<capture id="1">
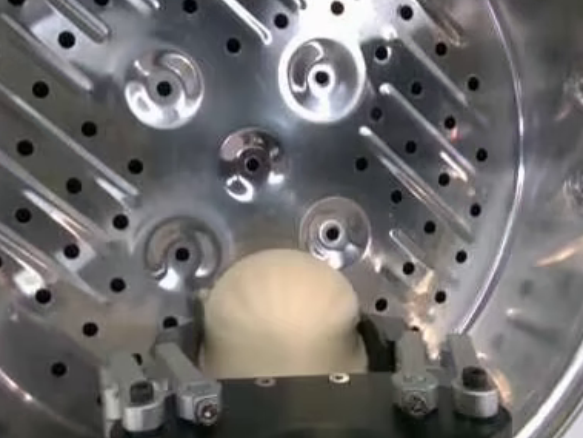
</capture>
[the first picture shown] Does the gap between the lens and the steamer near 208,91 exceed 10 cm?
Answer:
yes
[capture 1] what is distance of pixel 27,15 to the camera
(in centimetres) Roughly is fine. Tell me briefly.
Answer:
19 cm.
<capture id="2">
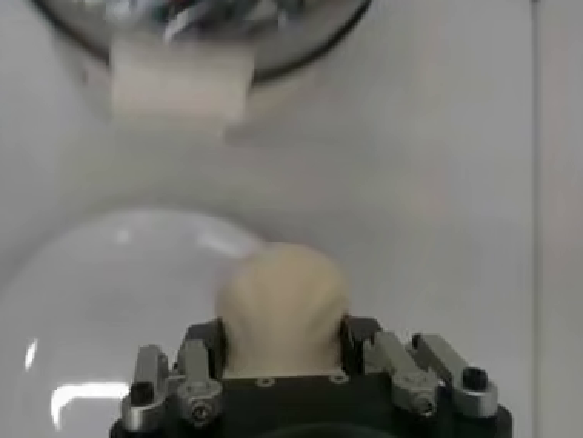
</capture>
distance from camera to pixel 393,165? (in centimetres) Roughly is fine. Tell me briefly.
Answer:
Approximately 56 cm.
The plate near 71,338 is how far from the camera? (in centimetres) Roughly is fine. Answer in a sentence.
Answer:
The plate near 71,338 sits about 44 cm away.
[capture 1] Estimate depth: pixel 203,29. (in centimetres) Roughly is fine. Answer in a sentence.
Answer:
The camera is 22 cm from pixel 203,29.
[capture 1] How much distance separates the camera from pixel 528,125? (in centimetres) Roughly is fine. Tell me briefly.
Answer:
Roughly 25 cm from the viewpoint.
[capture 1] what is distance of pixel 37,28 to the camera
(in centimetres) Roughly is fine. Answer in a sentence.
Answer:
It's roughly 20 cm from the lens.
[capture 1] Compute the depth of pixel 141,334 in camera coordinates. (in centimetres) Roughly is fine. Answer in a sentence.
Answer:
The camera is 23 cm from pixel 141,334.
